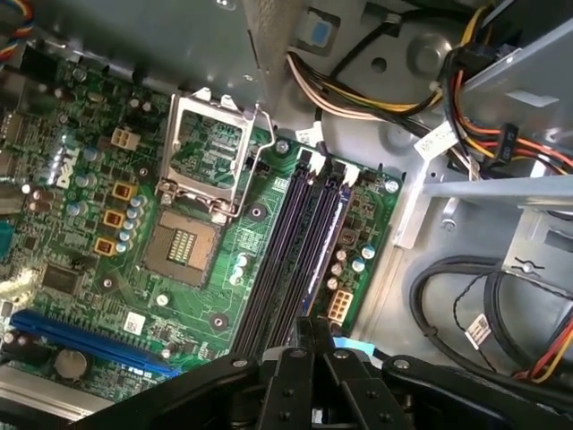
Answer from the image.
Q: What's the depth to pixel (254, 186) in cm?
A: 22.1
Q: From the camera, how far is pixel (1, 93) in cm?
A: 18.8
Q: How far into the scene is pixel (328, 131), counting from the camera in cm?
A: 22.8
